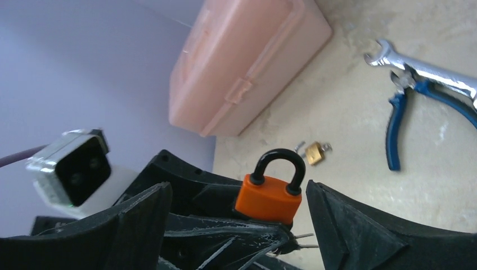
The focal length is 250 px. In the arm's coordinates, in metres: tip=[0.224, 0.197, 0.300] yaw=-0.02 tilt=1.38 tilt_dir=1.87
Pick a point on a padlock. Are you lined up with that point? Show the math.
Padlock: at (269, 199)
Going straight down, the gripper lands at: (450, 207)
Gap right in the image ≈ -0.005 m
Gap up in the image ≈ -0.009 m, ignoring height (the point only appears above the landing spot because of the viewpoint)
Image right, in the arm's axes = (cos(yaw), sin(yaw)) = (cos(-0.02), sin(-0.02)) = (1.000, -0.020)
Image up, in the arm's axes = (-sin(yaw), cos(yaw)) = (0.020, 1.000)
Move = gap right × image right + gap up × image up = -0.005 × (1.000, -0.020) + (-0.009) × (0.020, 1.000) = (-0.005, -0.009) m
Goal = tip + move = (0.224, 0.197) + (-0.005, -0.009) = (0.219, 0.188) m
Distance to move = √((-0.005)² + (-0.009)²) = 0.010 m
Lined up (within 0.02 m)? 0.010 < 0.02, so yes
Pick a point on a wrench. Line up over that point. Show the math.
Wrench: at (459, 82)
Going straight down, the gripper lands at: (450, 207)
Gap right in the image ≈ 0.052 m
Gap up in the image ≈ 0.141 m
Image right, in the arm's axes = (cos(yaw), sin(yaw)) = (cos(-0.02), sin(-0.02)) = (1.000, -0.020)
Image up, in the arm's axes = (-sin(yaw), cos(yaw)) = (0.020, 1.000)
Move = gap right × image right + gap up × image up = 0.052 × (1.000, -0.020) + 0.141 × (0.020, 1.000) = (0.055, 0.140) m
Goal = tip + move = (0.224, 0.197) + (0.055, 0.140) = (0.279, 0.337) m
Distance to move = √(0.055² + 0.140²) = 0.150 m
Lined up already (within 0.02 m)? 0.150 ≥ 0.02, so no
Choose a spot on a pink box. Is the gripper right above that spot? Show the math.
Pink box: at (255, 39)
Going straight down, the gripper lands at: (450, 207)
Gap right in the image ≈ -0.164 m
Gap up in the image ≈ 0.315 m
Image right, in the arm's axes = (cos(yaw), sin(yaw)) = (cos(-0.02), sin(-0.02)) = (1.000, -0.020)
Image up, in the arm's axes = (-sin(yaw), cos(yaw)) = (0.020, 1.000)
Move = gap right × image right + gap up × image up = -0.164 × (1.000, -0.020) + 0.315 × (0.020, 1.000) = (-0.158, 0.318) m
Goal = tip + move = (0.224, 0.197) + (-0.158, 0.318) = (0.066, 0.515) m
Distance to move = √((-0.158)² + 0.318²) = 0.355 m
Lined up (within 0.02 m)? 0.355 ≥ 0.02, so no
